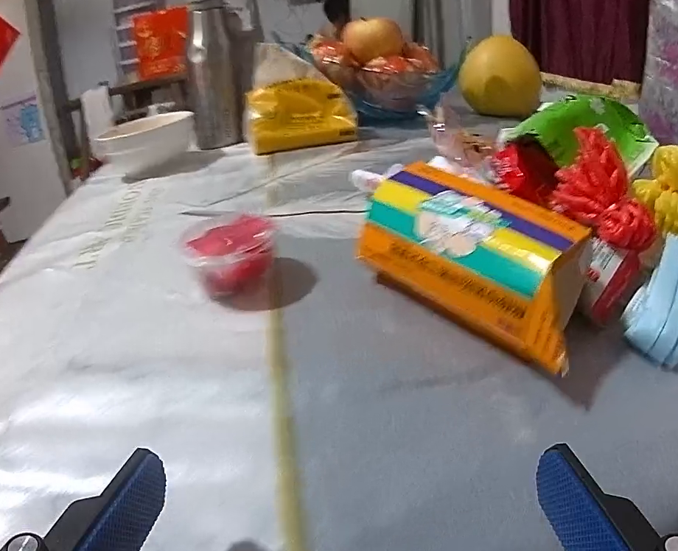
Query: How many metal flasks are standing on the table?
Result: There is one metal flask.
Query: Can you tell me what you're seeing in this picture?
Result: I see a cluttered table with a light-coloured cover, holding a small clear tub of something red, an orange striped pack, a white bowl, a metal flask, fruit and other colourful items, with my two gripper fingers at the bottom.
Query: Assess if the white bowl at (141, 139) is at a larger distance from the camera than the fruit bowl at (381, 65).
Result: Nope.
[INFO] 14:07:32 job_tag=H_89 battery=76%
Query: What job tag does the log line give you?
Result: The job tag is H_89.
